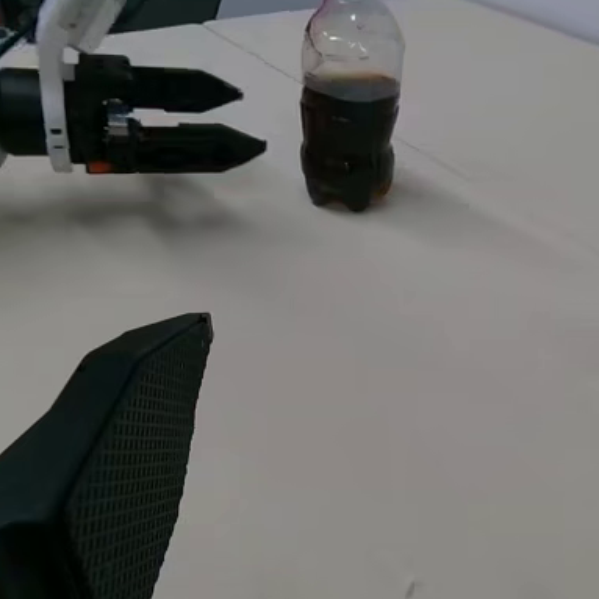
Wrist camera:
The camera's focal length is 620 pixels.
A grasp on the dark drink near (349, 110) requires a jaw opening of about 0.052 meters.
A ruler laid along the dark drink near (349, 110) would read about 0.080 meters.
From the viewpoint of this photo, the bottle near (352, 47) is 0.344 meters away.
